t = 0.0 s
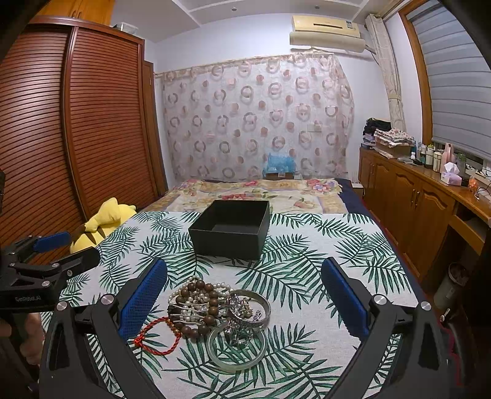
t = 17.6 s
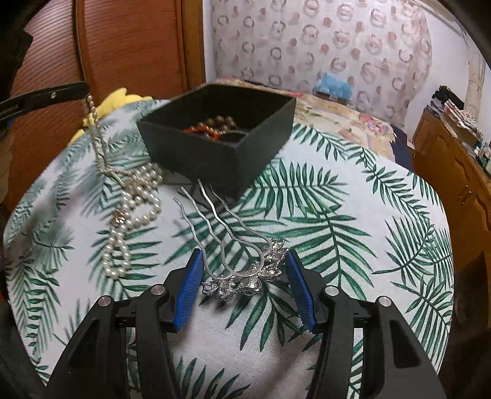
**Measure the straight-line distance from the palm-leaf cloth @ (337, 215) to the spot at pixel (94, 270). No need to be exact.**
22 cm

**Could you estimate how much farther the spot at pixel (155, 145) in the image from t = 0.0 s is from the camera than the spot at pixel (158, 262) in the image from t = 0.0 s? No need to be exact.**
200 cm

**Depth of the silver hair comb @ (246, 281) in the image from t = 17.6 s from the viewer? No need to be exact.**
11 cm

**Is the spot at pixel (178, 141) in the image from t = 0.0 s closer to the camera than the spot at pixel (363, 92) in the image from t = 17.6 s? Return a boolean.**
false

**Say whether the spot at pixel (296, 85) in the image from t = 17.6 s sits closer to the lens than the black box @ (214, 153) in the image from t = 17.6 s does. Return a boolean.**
false

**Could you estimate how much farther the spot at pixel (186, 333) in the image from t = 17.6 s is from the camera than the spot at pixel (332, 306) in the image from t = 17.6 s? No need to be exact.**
3 cm

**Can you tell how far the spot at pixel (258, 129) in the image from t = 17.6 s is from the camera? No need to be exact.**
14 cm

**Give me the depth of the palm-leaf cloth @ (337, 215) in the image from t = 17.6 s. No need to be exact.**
15 cm

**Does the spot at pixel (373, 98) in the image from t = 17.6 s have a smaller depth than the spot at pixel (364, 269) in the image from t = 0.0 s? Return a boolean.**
false

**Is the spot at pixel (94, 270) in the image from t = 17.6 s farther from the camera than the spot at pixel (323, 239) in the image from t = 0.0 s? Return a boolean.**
false

